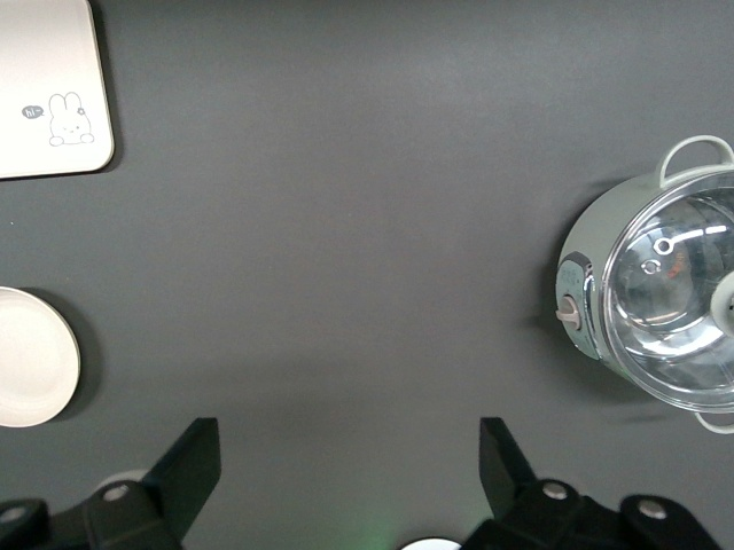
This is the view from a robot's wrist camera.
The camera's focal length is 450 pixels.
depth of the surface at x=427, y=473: 62.3cm
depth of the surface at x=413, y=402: 60.5cm
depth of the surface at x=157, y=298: 59.8cm
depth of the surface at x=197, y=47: 54.0cm
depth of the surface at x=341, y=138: 54.9cm
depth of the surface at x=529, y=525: 9.3cm
